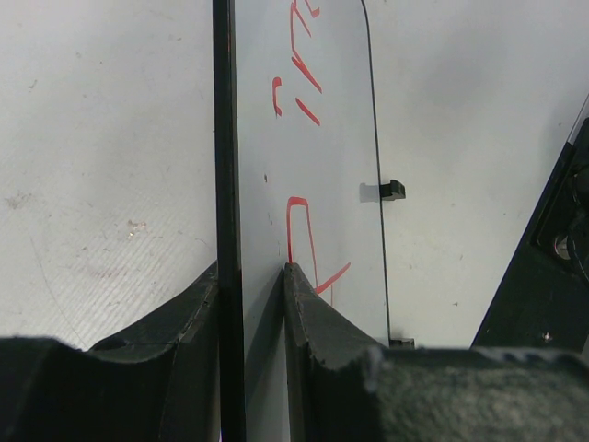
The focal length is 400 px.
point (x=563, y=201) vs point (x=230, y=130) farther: point (x=563, y=201)
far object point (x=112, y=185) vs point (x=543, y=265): point (x=543, y=265)
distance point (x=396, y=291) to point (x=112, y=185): 291 mm
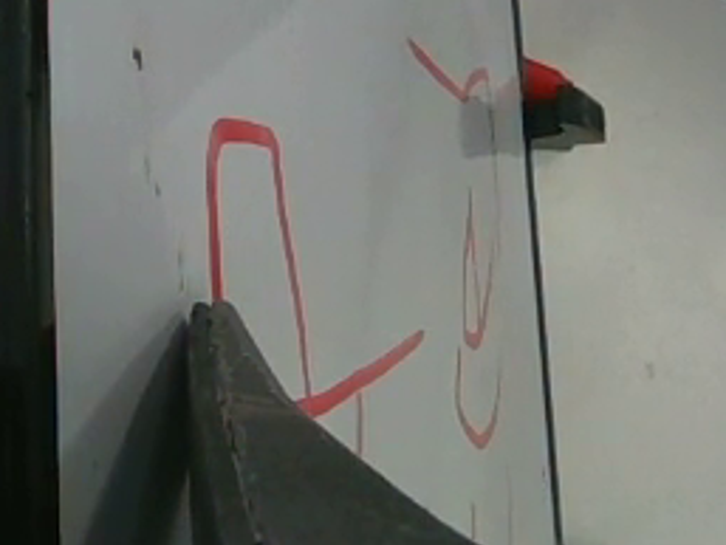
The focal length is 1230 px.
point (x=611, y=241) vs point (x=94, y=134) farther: point (x=611, y=241)
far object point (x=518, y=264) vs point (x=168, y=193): point (x=518, y=264)
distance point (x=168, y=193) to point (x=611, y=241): 306 mm
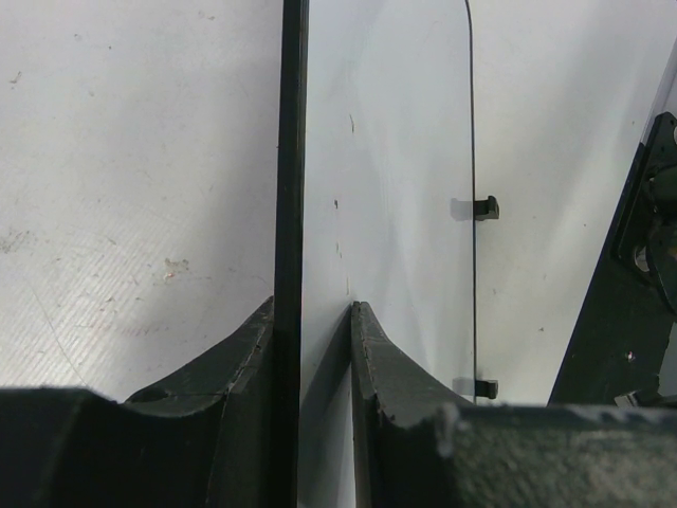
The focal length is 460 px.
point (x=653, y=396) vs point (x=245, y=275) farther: point (x=653, y=396)
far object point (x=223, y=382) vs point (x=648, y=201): point (x=648, y=201)
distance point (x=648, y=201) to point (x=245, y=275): 445 mm
